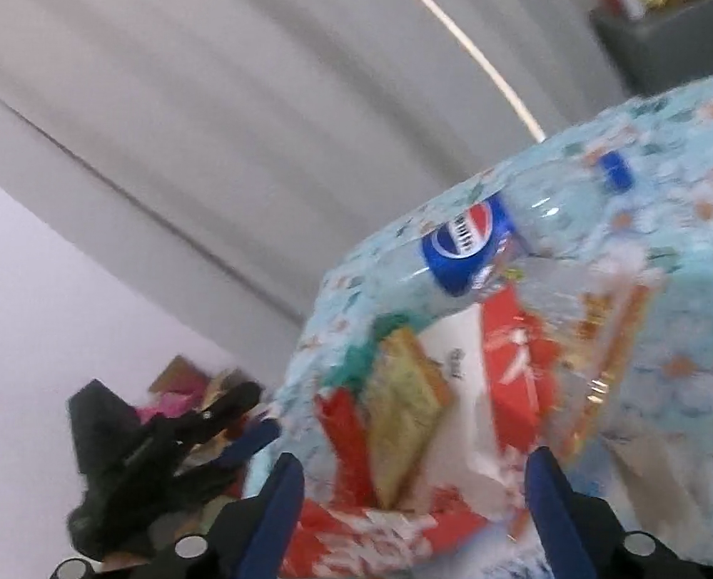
is the surface at column 179, row 11 behind the surface at column 240, row 177 depth-wise
True or false?
False.
depth from camera for the surface at column 425, row 505
Answer in cm. No need to be exact.
Roughly 24 centimetres.
How far is the surface at column 34, row 291 beyond the surface at column 357, row 552 as seen from the camera, in cm? No need to be exact.
Roughly 102 centimetres.
What's the distance from my viewpoint to the surface at column 432, row 473, in cm? No need to be exact.
Roughly 24 centimetres.
How far into the scene is the surface at column 85, row 340, counting from the camera, in cm? No need to be exact.
Roughly 130 centimetres.
How far off is the surface at column 357, row 552 from the surface at column 425, row 505, in cm? No need to be exact.
Roughly 9 centimetres.
What distance separates the surface at column 179, row 11 from the surface at column 85, row 340, in cm? No need to be exact.
Roughly 107 centimetres.
